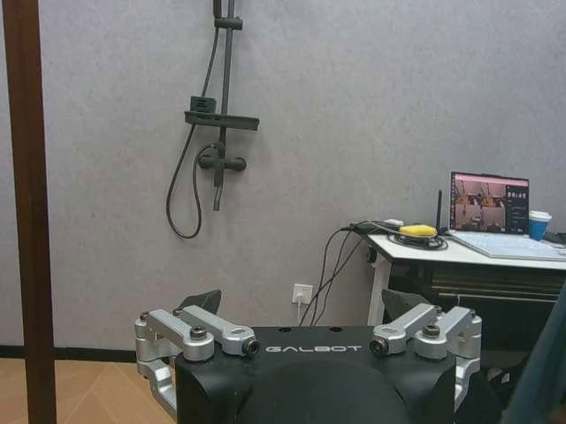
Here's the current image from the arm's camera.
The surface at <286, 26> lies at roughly 4 feet from the camera.
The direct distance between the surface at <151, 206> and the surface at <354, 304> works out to 3 feet.
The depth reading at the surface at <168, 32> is 4 feet.
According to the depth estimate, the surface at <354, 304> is 5 feet from the camera.
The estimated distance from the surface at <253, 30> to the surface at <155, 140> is 2 feet.
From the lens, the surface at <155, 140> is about 5 feet away.
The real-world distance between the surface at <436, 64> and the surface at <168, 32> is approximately 4 feet.
